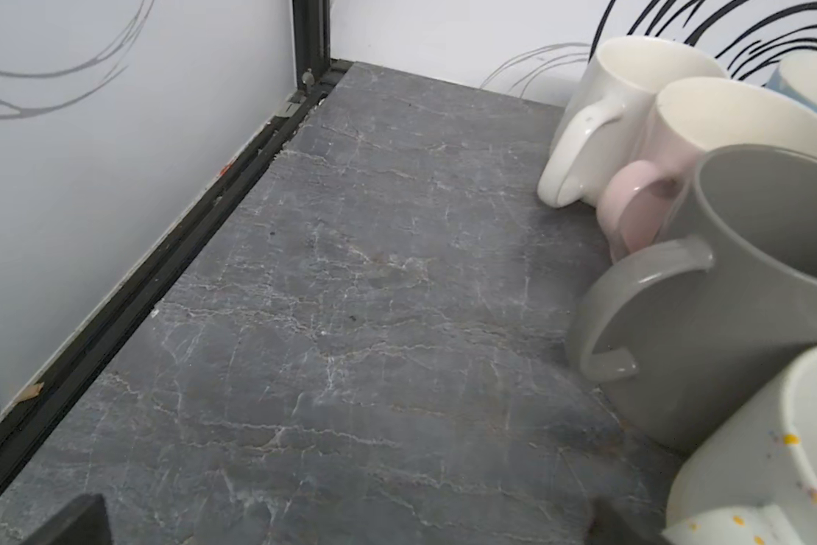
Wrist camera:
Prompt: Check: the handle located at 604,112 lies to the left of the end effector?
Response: no

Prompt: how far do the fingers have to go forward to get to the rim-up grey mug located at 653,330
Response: Approximately 111 millimetres.

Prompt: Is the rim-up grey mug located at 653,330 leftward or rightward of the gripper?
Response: Right, I think.

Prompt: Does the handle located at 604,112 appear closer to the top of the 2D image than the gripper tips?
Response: Yes.

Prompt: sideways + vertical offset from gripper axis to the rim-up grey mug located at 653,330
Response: Move the gripper 136 millimetres to the right and 42 millimetres down.

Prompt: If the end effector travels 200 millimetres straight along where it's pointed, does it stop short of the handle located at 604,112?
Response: yes

